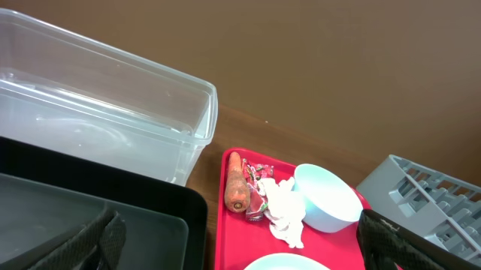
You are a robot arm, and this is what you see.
<question>With the bowl located at (331, 199) fixed, is moving the gripper to the right what it would take to align them? Yes or no?</question>
<answer>yes</answer>
<question>Toward the bowl located at (331, 199), how far does the carrot located at (236, 195) need to go in each camera direction: left/right, up/down, forward/back? Round it.</question>
<answer>right: 16 cm, down: 3 cm, forward: 10 cm</answer>
